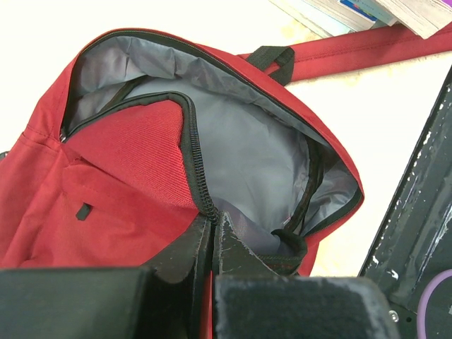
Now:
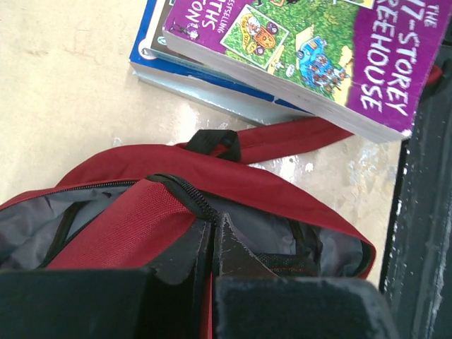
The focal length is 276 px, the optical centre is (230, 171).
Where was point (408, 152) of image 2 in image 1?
[449, 90]
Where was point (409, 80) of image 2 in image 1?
out of view
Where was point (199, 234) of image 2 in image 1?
on the gripper
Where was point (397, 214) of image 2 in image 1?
[424, 143]
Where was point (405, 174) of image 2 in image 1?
[440, 109]
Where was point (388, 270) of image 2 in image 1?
[402, 192]
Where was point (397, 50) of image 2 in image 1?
out of view
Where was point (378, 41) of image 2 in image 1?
out of view
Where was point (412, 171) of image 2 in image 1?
[448, 109]
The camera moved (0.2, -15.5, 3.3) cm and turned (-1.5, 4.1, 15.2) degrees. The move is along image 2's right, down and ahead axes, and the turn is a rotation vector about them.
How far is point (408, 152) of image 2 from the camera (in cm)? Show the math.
Same point in image 1: (449, 90)
Lens distortion: small
With the camera's turn undone = (449, 90) rotated by (1.5, -4.1, -15.2) degrees = (393, 36)
Parallax in y = 36 - 152 = -116 px
Pixels from centre = 36 - 171 = -135 px
Depth = (focal length * move down - pixels from centre * move ahead) / parallax = (276 * (-15.5) - (-135) * 3.3) / (-116) = (-4278 - (-445.5)) / (-116) = -3832.5 / (-116) = 33.0 cm
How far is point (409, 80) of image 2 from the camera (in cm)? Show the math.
Same point in image 1: out of view, so can't triangulate
Depth by eye: about 21.0 cm
